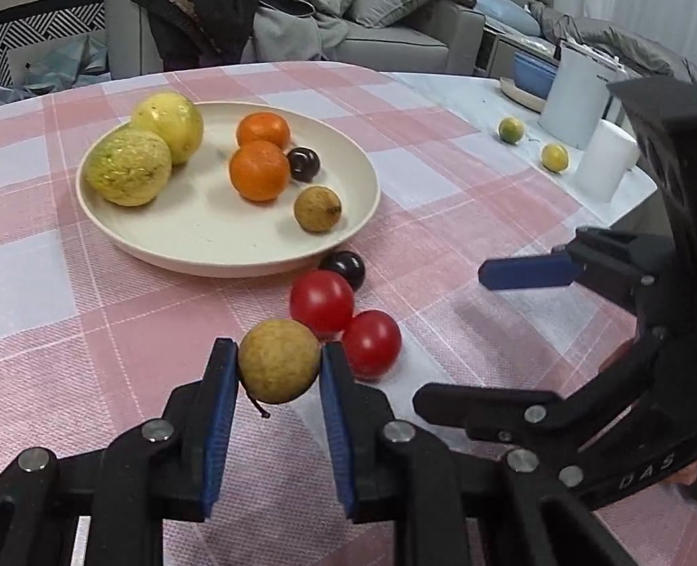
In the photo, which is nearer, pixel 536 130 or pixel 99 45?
pixel 536 130

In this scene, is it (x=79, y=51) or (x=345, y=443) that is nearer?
(x=345, y=443)

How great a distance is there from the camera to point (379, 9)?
1.285m

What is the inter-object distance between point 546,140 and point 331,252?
30.36 inches

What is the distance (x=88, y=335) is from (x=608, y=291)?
25.4cm

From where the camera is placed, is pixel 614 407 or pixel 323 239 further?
pixel 323 239

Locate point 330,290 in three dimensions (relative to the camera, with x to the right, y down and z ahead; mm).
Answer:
(-8, 3, 191)

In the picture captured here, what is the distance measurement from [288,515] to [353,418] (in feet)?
0.269

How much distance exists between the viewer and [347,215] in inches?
10.41

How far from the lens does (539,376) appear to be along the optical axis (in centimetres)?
21.4

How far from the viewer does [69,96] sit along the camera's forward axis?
34.3 centimetres

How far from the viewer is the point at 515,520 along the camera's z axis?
5.9 centimetres

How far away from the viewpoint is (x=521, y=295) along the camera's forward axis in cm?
25.9

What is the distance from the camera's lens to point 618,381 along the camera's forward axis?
11.2cm

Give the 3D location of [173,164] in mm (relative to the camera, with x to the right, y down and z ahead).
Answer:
(-122, -83, 264)

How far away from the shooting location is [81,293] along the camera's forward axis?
0.606 ft

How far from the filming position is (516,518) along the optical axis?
0.059 m

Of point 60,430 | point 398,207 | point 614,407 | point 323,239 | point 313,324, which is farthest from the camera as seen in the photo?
point 398,207

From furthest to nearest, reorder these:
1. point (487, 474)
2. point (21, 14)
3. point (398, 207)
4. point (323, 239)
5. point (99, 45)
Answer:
1. point (99, 45)
2. point (21, 14)
3. point (398, 207)
4. point (323, 239)
5. point (487, 474)

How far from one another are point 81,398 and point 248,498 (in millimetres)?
85

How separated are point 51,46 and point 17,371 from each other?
166.5 cm

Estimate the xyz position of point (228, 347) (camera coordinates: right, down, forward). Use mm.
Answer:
(-34, 19, 114)

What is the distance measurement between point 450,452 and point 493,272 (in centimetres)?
17.0
